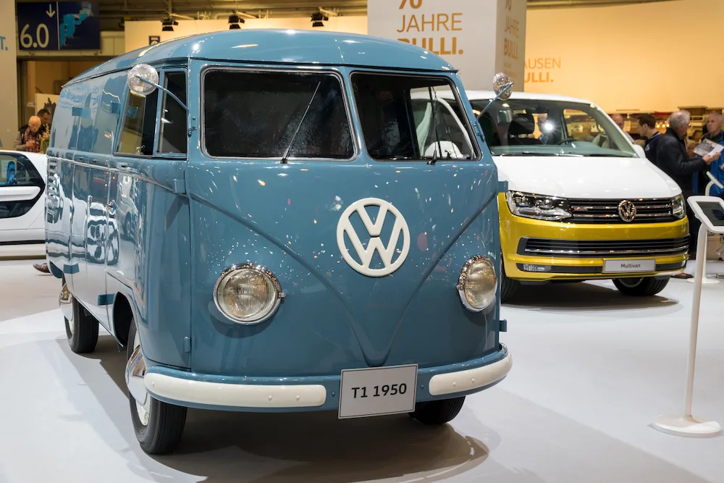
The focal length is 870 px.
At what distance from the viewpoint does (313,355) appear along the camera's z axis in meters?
3.62

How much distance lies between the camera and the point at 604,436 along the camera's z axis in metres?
4.60

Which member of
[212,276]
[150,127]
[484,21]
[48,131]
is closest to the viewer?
[212,276]

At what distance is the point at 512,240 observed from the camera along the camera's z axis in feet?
25.2

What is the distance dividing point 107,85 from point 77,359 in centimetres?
203

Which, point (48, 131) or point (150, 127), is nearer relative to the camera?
point (150, 127)

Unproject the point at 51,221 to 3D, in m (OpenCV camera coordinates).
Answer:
(-2.21, -0.14, 6.21)

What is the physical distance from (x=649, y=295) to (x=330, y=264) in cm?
611

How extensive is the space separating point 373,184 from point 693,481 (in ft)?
6.54

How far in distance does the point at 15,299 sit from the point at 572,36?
1286 centimetres

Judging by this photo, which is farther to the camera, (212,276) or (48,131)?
(48,131)

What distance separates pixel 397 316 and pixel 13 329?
4.43 metres

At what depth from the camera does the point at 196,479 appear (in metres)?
3.83

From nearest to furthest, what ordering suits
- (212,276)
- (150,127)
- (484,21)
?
(212,276) < (150,127) < (484,21)

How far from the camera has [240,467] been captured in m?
3.98

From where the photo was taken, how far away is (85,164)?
5.14 metres

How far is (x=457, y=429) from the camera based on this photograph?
4.64 m

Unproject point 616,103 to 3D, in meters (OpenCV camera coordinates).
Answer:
(5.05, -2.74, 17.30)

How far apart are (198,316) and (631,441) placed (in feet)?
7.87

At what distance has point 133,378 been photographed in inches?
162

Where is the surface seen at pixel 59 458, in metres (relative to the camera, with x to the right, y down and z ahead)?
(-1.43, 1.02, 4.11)

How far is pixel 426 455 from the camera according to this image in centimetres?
420

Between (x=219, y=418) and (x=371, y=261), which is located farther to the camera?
(x=219, y=418)
